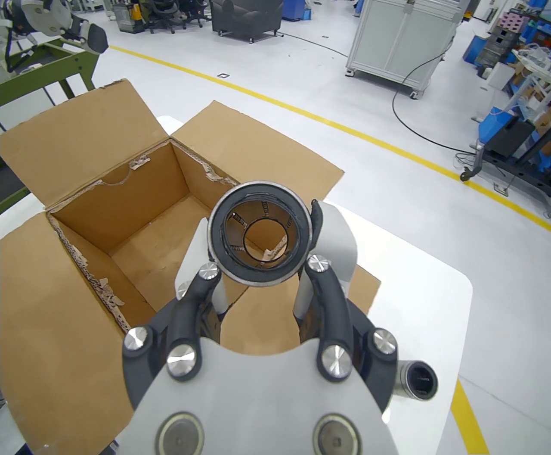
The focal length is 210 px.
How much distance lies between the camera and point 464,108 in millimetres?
2226

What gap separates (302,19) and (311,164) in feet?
17.292

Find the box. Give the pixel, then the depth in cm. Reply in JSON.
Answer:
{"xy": [85, 171], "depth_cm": 30.9}

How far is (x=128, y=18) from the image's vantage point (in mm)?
2871

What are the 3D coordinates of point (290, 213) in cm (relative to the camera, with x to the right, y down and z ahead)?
(1.1, -0.3, 10.6)

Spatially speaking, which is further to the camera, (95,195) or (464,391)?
(464,391)

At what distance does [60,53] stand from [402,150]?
2.163m

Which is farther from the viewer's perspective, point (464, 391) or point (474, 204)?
point (474, 204)

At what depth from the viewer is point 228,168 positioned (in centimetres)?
33.6

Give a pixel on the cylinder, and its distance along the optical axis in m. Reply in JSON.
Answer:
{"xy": [260, 235], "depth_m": 0.387}

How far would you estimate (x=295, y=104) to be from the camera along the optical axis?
2030mm

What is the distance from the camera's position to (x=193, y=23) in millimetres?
3477

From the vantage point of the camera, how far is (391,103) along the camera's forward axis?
2.159 m

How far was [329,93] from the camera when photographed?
2.197 m

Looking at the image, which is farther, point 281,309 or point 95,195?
point 95,195

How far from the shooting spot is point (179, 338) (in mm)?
64

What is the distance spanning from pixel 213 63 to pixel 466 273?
3.265 meters

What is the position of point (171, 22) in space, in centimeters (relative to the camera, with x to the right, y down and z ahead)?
(-160.9, -325.3, 312.5)

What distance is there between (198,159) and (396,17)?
9.450 ft
